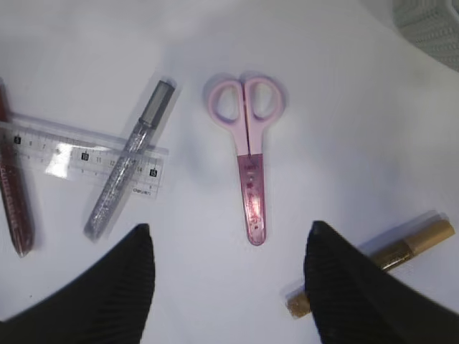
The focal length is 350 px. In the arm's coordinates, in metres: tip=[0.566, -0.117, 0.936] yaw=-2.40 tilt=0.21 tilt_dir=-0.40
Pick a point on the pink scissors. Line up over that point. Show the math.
Pink scissors: pixel (247, 147)
Where the gripper would land: (241, 149)
Error right in the image ≈ 0.006 m
Error up in the image ≈ 0.002 m
Image right, in the arm's axes = (cos(yaw), sin(yaw)) = (cos(-2.40), sin(-2.40)) = (-0.737, -0.675)
Image up, in the arm's axes = (-sin(yaw), cos(yaw)) = (0.675, -0.737)
Move = error right × image right + error up × image up = 0.006 × (-0.737, -0.675) + 0.002 × (0.675, -0.737) = (-0.003, -0.006) m
New position = tip + move = (0.566, -0.117) + (-0.003, -0.006) = (0.563, -0.123) m
Distance to move = √((-0.003)² + (-0.006)²) = 0.007 m
Lined up already (within 0.02 m)? 0.007 < 0.02, so yes
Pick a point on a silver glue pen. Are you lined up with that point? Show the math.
Silver glue pen: pixel (128, 161)
Where the gripper would land: (241, 149)
Error right in the image ≈ -0.080 m
Error up in the image ≈ -0.008 m
Image right, in the arm's axes = (cos(yaw), sin(yaw)) = (cos(-2.40), sin(-2.40)) = (-0.737, -0.675)
Image up, in the arm's axes = (-sin(yaw), cos(yaw)) = (0.675, -0.737)
Move = error right × image right + error up × image up = -0.080 × (-0.737, -0.675) + (-0.008) × (0.675, -0.737) = (0.054, 0.060) m
New position = tip + move = (0.566, -0.117) + (0.054, 0.060) = (0.620, -0.057) m
Distance to move = √(0.054² + 0.060²) = 0.081 m
Lined up (within 0.02 m)? 0.081 ≥ 0.02, so no
